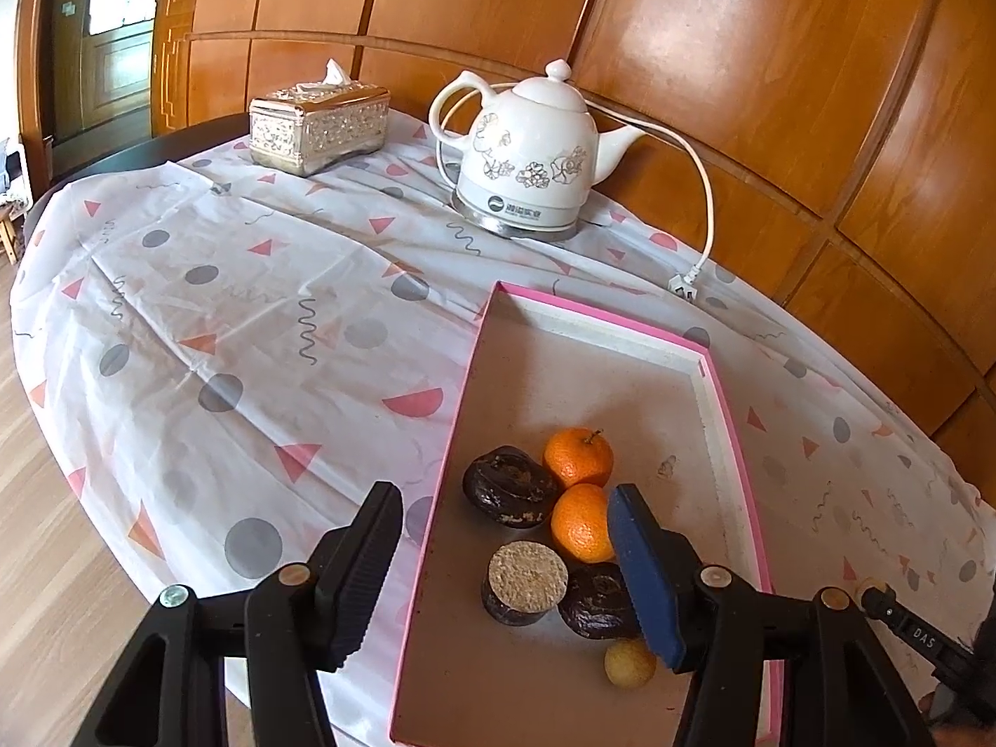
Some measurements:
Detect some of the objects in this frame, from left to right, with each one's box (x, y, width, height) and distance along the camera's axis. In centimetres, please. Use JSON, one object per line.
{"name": "silver tissue box", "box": [249, 60, 141, 117], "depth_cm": 40.4}
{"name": "white ceramic electric kettle", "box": [429, 60, 216, 181], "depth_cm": 38.4}
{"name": "orange tangerine", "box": [551, 483, 64, 80], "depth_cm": 18.5}
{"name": "small yellow-brown round fruit", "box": [604, 638, 53, 51], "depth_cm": 15.5}
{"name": "white power plug", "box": [668, 274, 29, 28], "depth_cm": 43.0}

